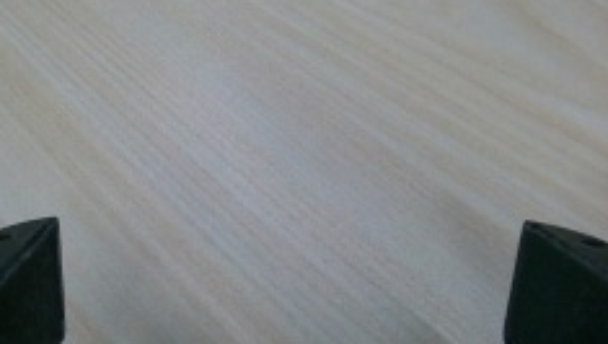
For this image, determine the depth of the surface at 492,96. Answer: Around 15.6 cm.
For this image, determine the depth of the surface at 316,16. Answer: Around 16.7 cm.
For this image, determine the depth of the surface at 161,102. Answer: Around 14.8 cm.
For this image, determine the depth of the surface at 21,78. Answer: Around 14.8 cm.
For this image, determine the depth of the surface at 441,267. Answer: Around 13.0 cm.
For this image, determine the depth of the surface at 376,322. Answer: Around 12.2 cm.
